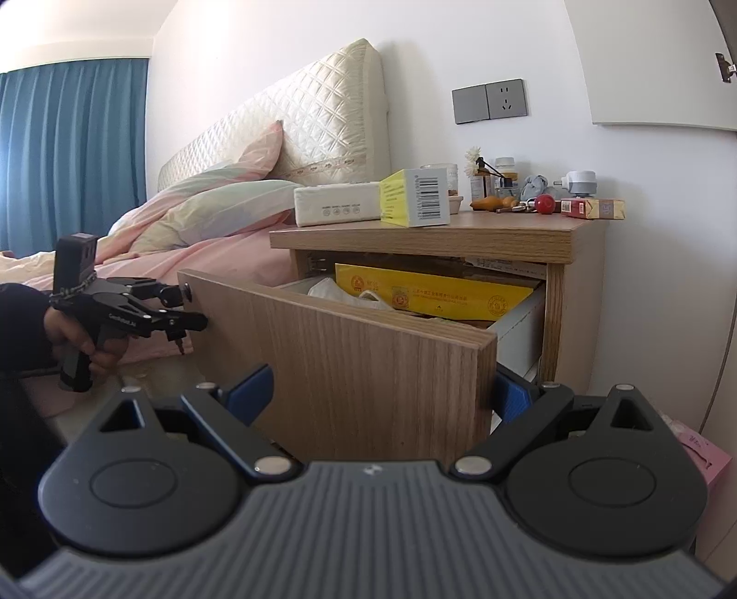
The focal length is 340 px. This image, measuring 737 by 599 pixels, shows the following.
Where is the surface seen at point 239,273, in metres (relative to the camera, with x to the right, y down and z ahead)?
(-0.220, -0.017, 0.531)

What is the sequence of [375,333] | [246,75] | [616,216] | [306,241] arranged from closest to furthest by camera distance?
[375,333], [616,216], [306,241], [246,75]

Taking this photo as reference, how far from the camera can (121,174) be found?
2315mm

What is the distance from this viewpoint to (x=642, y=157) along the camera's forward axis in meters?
0.463

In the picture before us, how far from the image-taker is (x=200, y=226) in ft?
1.909

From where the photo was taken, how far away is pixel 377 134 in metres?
0.777

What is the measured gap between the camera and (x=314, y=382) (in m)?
0.169

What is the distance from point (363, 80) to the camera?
0.735m

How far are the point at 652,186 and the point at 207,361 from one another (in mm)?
767

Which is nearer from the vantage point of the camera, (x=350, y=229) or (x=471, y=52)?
(x=350, y=229)

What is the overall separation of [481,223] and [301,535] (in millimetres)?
289

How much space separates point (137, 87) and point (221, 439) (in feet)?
11.948

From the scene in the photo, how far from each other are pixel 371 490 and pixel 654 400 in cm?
80.9

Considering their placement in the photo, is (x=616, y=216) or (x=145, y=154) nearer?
(x=616, y=216)

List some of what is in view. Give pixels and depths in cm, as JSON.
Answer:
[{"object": "cream diamond-quilted headboard", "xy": [295, 125], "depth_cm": 85.1}, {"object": "yellow printed carton", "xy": [414, 198], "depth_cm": 28.9}]

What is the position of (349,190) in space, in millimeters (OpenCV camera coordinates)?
(-37, -138, 487)

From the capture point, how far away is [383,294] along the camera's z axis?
0.393 m

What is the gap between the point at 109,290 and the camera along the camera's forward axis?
292 millimetres
